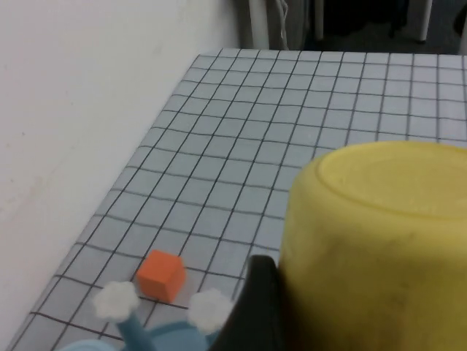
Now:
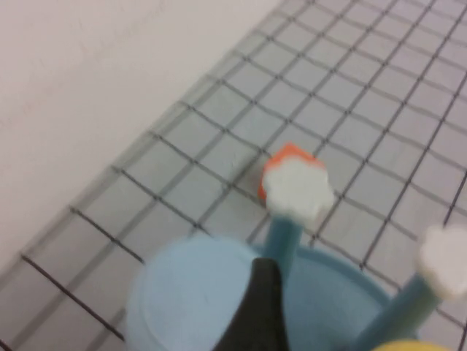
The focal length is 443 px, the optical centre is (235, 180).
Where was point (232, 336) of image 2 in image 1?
on the gripper
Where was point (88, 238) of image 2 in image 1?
out of view
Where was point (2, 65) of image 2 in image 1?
out of view
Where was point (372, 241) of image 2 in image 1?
hidden
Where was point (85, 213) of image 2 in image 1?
out of view
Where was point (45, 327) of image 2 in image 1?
out of view
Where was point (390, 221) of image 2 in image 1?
hidden
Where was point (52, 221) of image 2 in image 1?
out of view
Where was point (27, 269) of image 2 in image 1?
out of view
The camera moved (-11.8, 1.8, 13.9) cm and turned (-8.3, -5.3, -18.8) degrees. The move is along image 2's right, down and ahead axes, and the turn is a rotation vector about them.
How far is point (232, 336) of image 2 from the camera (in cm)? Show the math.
In image 1: it moves with the camera, so can't triangulate
Depth ≈ 8.1 cm
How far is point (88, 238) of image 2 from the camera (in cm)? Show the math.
In image 1: out of view, so can't triangulate
Depth ≈ 44.4 cm
